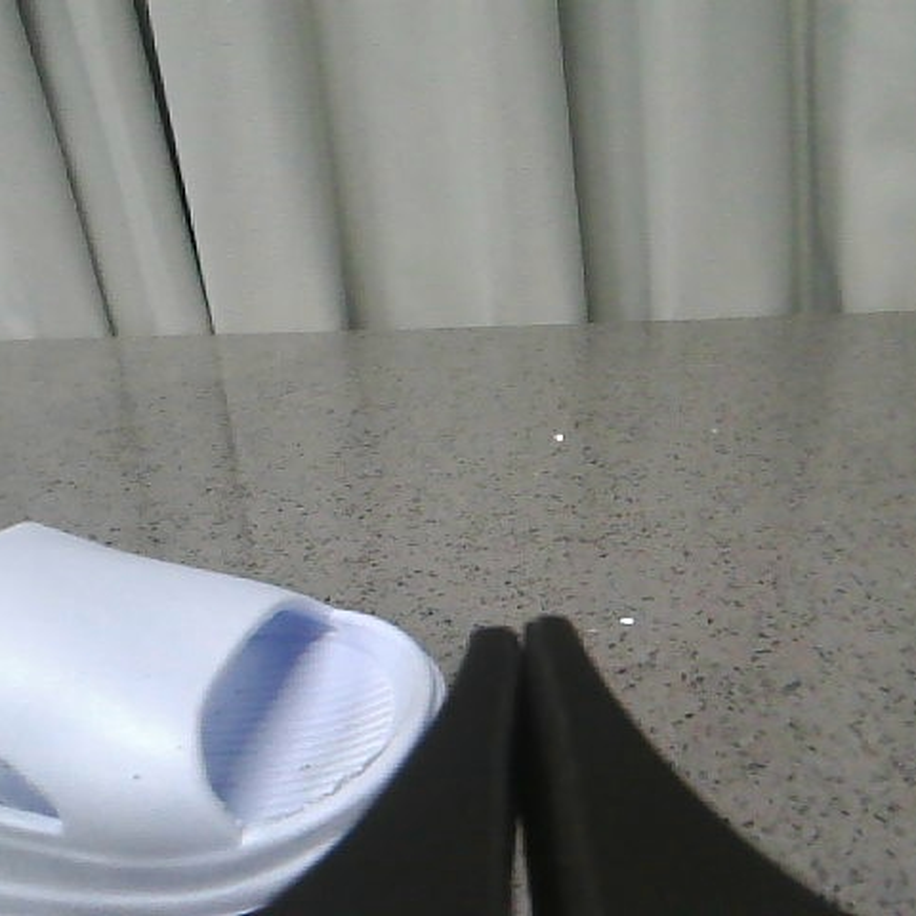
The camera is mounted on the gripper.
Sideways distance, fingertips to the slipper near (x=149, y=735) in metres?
0.078 m to the left

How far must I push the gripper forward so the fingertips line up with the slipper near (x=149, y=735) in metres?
0.066 m

